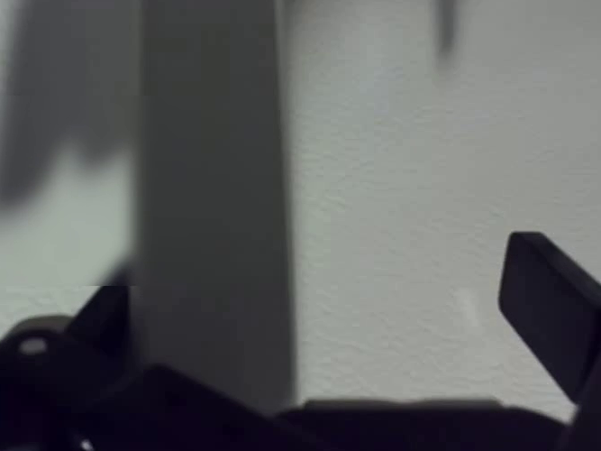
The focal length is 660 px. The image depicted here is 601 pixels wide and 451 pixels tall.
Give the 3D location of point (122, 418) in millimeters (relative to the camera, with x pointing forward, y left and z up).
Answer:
(95, 26, -28)

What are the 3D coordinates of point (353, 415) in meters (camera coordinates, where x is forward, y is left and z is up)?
(0.099, -0.007, -0.027)

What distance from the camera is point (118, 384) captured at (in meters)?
0.097

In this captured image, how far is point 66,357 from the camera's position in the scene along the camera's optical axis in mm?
106

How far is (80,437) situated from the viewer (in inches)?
4.33

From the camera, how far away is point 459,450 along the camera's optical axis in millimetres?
93

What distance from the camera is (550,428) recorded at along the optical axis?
100 mm

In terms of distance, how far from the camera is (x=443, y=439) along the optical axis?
0.095 metres

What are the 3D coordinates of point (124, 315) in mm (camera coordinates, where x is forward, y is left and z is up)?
(127, 35, -18)

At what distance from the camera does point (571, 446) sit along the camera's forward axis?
8.4 cm

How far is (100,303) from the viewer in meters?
0.121

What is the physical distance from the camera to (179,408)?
87mm
